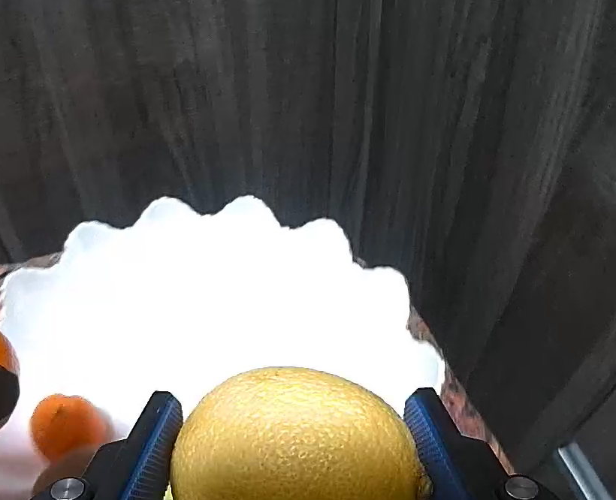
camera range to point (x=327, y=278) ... 30.4 cm
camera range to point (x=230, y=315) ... 32.0 cm
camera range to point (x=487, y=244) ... 36.6 cm
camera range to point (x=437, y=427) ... 9.2 cm
